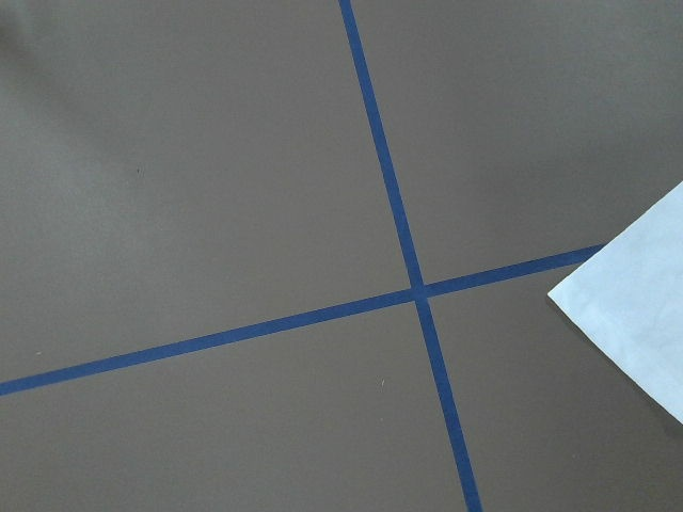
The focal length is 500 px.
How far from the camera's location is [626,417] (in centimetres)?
34.9

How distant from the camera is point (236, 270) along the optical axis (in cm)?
40.2

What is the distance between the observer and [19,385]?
400 mm

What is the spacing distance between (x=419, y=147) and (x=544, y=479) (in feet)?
0.87

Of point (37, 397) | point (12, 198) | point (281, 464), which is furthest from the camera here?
point (12, 198)

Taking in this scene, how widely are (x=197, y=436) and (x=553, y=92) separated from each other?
393 millimetres

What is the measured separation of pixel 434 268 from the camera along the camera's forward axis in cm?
38.6

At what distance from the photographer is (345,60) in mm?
432

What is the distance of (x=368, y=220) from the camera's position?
399 millimetres

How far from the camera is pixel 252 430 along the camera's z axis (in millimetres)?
374

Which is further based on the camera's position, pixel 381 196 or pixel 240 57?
pixel 240 57

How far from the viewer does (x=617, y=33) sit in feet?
1.35

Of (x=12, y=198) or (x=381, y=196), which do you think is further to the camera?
(x=12, y=198)

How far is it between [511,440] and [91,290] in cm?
34.9

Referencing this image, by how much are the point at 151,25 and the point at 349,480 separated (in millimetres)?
432

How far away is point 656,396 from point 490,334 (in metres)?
0.12

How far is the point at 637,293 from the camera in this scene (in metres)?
0.36

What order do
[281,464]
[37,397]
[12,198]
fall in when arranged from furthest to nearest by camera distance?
[12,198], [37,397], [281,464]

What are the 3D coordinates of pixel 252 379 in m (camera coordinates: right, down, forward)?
(-0.069, 0.093, 0.382)

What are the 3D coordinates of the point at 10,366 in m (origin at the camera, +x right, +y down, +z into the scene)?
(-0.272, 0.088, 0.405)

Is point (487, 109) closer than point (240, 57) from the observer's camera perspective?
Yes

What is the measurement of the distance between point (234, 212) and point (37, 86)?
233 millimetres

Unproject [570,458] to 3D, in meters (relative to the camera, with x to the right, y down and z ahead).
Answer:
(0.160, 0.140, 0.348)
